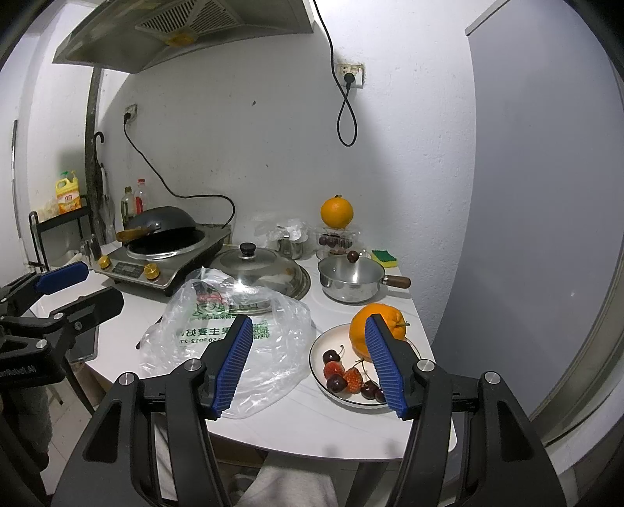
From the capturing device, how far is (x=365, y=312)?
36.9 centimetres

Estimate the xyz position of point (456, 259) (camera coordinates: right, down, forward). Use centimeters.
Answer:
(57.0, 1.7, 79.6)

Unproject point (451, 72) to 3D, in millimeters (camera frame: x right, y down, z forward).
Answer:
(512, -650, 552)

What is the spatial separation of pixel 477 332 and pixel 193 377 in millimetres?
616

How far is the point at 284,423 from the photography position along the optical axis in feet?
0.876

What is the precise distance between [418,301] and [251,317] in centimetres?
68.6

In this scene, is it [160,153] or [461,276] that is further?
[160,153]

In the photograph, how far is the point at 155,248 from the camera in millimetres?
584

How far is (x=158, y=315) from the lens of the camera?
461 millimetres

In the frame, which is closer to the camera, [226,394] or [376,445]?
[226,394]

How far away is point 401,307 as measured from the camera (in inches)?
21.34

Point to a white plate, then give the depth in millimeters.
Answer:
(318,351), 379 millimeters

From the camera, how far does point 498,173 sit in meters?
0.393

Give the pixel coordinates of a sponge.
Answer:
(384,257)

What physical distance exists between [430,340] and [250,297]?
0.865m

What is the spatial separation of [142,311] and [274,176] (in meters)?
0.600

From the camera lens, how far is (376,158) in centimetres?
72.6

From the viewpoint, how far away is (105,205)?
0.905 metres

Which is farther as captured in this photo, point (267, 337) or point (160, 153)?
point (160, 153)
